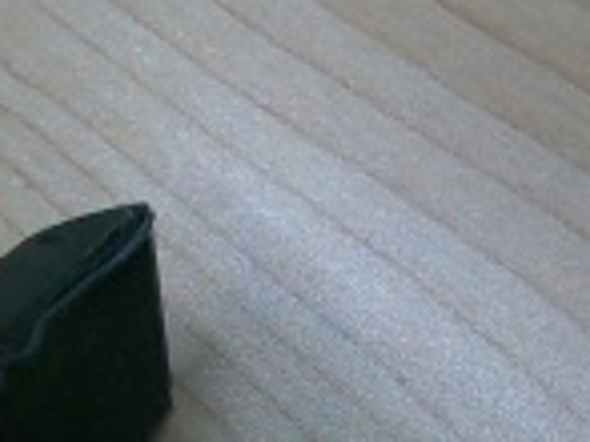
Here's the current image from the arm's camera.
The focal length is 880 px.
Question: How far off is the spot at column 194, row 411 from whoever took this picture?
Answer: Approximately 10.3 centimeters.

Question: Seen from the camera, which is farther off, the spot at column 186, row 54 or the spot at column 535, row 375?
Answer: The spot at column 186, row 54.

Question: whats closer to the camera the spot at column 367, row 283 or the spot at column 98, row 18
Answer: The spot at column 367, row 283.

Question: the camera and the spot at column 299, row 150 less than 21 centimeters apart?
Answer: Yes.

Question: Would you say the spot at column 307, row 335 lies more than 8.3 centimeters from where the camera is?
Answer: Yes.

